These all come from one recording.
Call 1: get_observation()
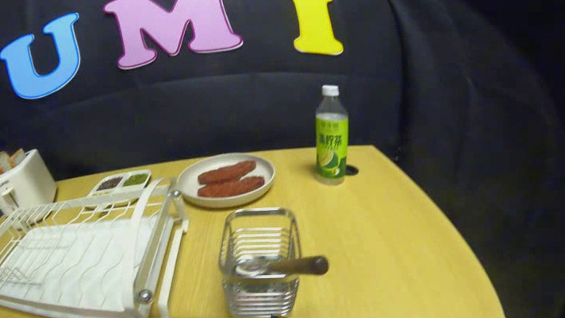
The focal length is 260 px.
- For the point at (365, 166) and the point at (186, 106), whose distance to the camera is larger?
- the point at (186, 106)
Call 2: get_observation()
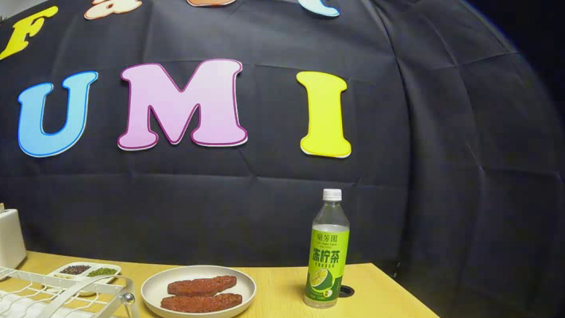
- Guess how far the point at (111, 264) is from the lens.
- ~18.2 inches
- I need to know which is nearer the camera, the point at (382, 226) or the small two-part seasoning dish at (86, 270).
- the small two-part seasoning dish at (86, 270)
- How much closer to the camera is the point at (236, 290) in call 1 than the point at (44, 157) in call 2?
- 12.7 inches
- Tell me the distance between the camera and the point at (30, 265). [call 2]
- ~14.3 inches
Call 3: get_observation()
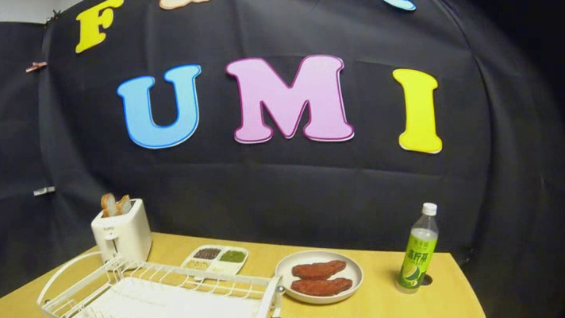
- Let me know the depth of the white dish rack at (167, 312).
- ~14.1 inches
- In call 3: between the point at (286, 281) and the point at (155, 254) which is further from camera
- the point at (155, 254)
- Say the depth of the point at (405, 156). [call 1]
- ~35.9 inches
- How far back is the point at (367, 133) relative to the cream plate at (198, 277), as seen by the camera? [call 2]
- ~14.0 inches
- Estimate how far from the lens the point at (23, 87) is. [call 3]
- ~26.2 inches
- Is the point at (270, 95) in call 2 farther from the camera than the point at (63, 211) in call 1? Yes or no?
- yes
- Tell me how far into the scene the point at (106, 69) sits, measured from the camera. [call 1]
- ~22.6 inches
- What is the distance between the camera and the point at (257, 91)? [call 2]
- ~28.0 inches
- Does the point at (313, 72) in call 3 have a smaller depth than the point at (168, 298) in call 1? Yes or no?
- no
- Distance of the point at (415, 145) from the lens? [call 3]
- ~29.0 inches
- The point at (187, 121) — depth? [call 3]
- ~30.4 inches
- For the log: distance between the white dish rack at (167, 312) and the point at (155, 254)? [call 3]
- ~12.2 inches
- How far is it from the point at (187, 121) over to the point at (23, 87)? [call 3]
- ~31.9 inches
